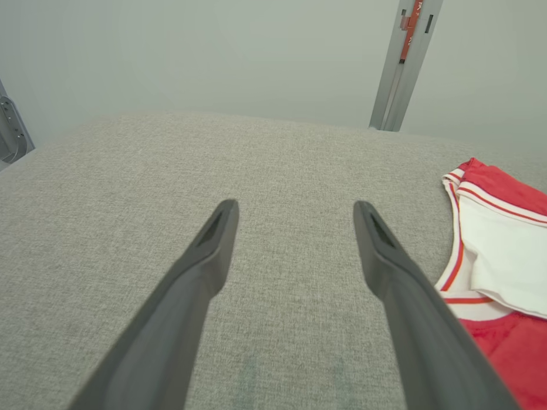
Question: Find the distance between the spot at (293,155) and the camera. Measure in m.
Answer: 0.320

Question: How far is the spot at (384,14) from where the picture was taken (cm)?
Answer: 56.2

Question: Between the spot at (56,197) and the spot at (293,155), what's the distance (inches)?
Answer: 9.1

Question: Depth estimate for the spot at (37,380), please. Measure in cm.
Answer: 15.0

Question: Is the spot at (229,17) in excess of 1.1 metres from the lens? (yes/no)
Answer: no

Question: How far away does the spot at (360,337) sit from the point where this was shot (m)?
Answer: 0.169

